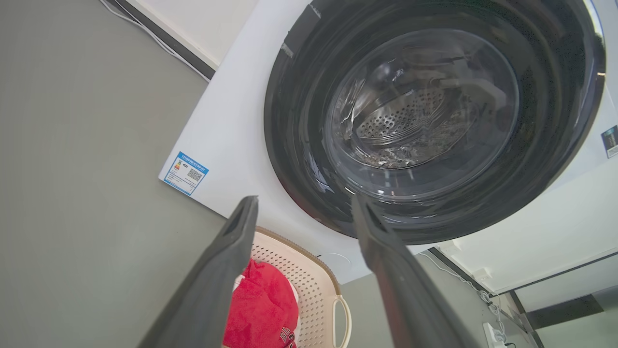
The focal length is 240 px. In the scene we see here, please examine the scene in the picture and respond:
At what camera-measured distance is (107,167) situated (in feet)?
1.49

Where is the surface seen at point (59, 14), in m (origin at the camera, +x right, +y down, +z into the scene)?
(-0.668, -0.413, 0.584)

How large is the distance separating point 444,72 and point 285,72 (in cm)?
23.2

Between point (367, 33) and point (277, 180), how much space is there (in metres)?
0.28

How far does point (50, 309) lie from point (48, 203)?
168 mm

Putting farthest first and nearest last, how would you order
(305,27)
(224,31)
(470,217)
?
(224,31) → (470,217) → (305,27)

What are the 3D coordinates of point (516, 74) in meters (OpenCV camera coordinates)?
(0.295, -0.130, 0.314)

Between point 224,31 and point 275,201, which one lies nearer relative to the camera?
point 275,201

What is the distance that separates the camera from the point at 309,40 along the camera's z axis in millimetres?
305

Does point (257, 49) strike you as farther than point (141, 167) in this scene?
No

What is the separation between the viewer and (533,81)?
30.9 cm

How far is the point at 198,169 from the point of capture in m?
0.46

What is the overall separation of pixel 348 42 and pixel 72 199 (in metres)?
0.51

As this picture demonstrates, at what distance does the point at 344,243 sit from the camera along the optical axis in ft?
1.69

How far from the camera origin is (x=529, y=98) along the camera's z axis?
1.060 ft

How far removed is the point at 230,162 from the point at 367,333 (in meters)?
0.57

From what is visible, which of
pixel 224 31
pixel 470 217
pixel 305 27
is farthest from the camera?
pixel 224 31

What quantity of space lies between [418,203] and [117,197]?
0.57 meters

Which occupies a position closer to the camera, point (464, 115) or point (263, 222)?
point (464, 115)

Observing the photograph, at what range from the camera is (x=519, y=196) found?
0.38 m

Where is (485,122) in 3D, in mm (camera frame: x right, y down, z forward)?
(285, -72, 365)

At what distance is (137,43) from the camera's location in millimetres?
722

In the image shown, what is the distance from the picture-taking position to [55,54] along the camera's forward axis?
0.52 m
